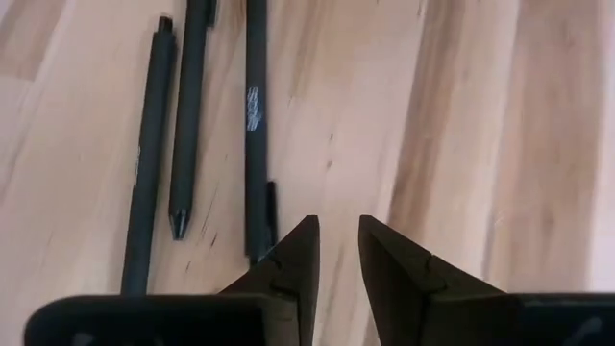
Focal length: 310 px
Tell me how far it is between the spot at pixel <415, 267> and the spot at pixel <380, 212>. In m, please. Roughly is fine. 0.08m
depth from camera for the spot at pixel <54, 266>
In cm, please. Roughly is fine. 14cm
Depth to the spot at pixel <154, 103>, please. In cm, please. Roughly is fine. 14cm
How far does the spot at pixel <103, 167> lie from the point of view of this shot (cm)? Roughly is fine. 15cm
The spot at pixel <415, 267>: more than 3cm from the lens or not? yes
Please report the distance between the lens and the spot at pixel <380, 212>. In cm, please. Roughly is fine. 14cm
